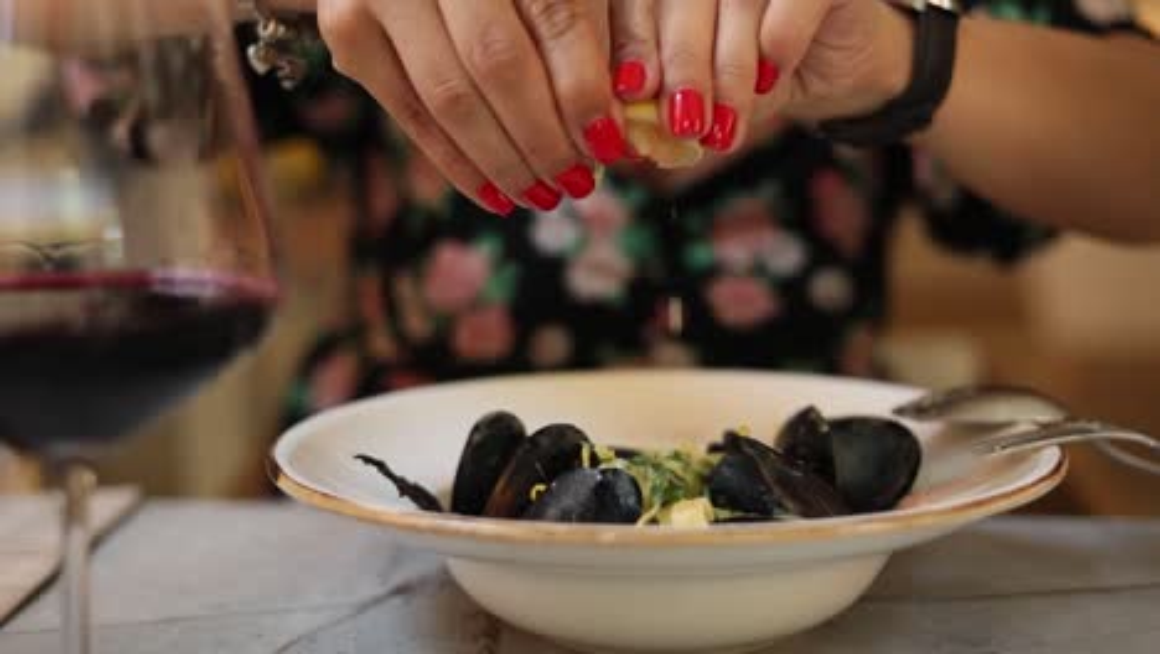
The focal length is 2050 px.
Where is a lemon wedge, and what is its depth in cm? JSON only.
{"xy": [658, 137], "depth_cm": 75.2}
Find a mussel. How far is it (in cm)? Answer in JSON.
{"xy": [856, 457], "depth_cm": 75.2}
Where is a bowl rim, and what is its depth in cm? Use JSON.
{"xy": [653, 533], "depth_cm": 64.2}
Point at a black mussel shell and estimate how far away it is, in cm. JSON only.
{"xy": [769, 484], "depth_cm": 69.8}
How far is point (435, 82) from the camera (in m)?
0.754
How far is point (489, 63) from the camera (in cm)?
73.7
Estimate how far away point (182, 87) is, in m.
0.606
